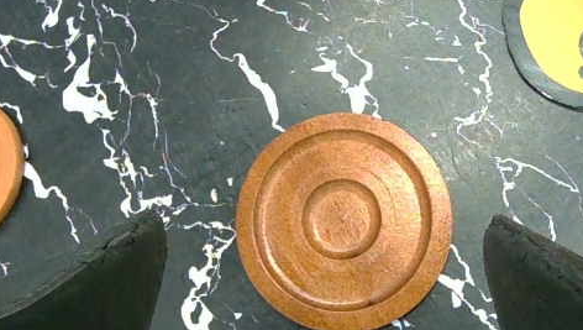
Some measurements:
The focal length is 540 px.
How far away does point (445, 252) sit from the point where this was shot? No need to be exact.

0.25 m

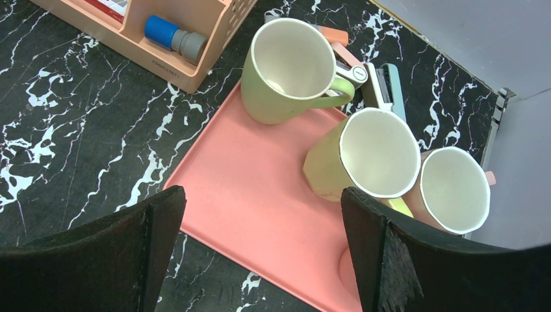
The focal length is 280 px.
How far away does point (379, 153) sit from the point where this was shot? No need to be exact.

0.29 m

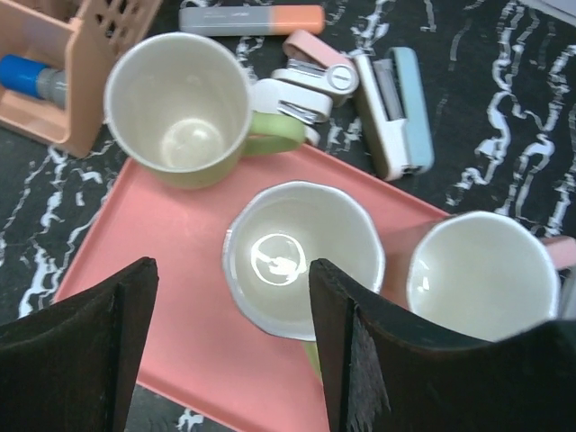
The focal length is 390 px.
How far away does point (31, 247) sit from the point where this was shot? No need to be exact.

0.29 m

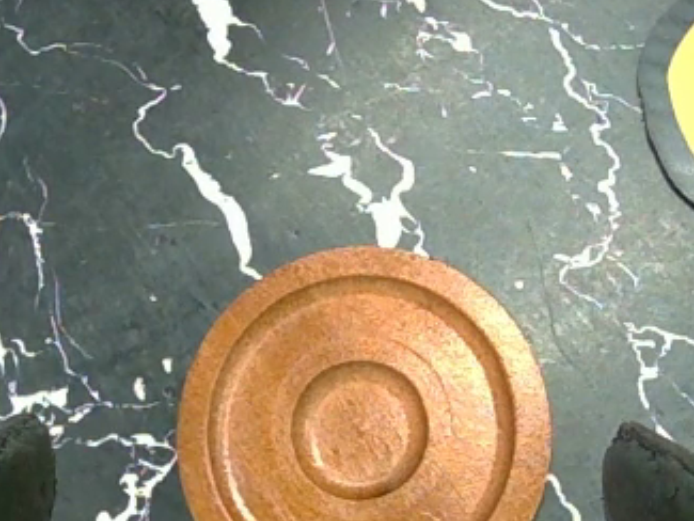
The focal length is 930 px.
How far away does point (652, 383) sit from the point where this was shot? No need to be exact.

0.26 m

